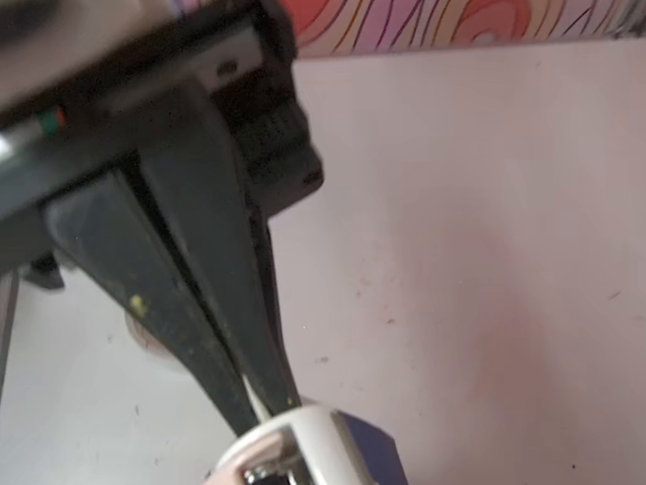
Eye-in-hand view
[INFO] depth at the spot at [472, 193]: 509 mm
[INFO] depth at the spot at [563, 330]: 430 mm
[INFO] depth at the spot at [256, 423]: 129 mm
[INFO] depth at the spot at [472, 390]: 402 mm
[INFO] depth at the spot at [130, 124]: 138 mm
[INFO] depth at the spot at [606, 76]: 605 mm
